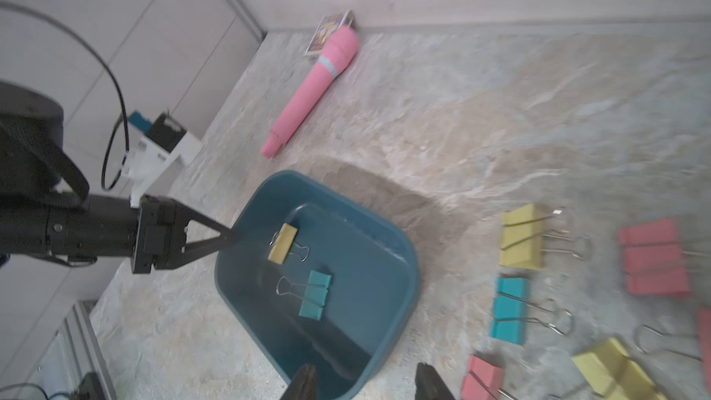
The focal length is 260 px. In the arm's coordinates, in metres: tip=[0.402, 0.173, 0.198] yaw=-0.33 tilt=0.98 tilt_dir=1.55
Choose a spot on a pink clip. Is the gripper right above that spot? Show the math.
Pink clip: at (653, 253)
Going straight down, the gripper lands at: (450, 368)
Error right in the picture ≈ 0.162 m
Error up in the picture ≈ 0.074 m
Picture right, in the arm's axes = (cos(yaw), sin(yaw)) = (cos(-0.33), sin(-0.33)) = (0.946, -0.324)
Picture up, in the arm's axes = (-sin(yaw), cos(yaw)) = (0.324, 0.946)
Move = error right · picture right + error up · picture up = 0.162 · (0.946, -0.324) + 0.074 · (0.324, 0.946) = (0.177, 0.018) m
Target = tip + move = (0.402, 0.173) + (0.177, 0.018) = (0.579, 0.191) m
Distance to move = √(0.177² + 0.018²) = 0.178 m
Lined up (within 0.02 m)? 0.178 ≥ 0.02, so no
